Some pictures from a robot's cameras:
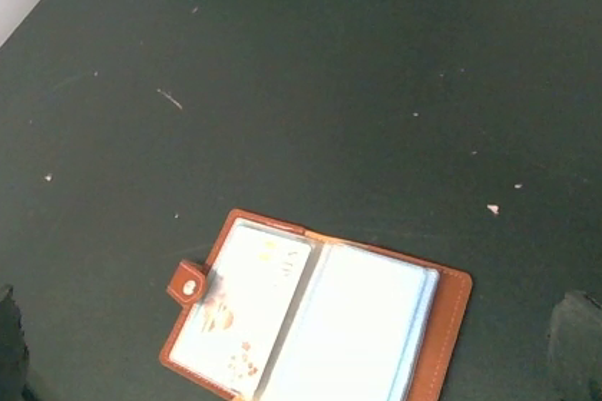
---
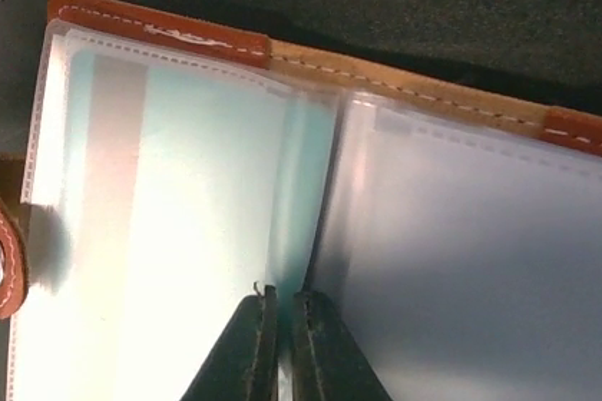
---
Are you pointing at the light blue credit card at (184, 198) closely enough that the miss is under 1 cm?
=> no
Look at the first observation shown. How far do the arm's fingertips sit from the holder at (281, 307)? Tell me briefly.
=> 22.8 cm away.
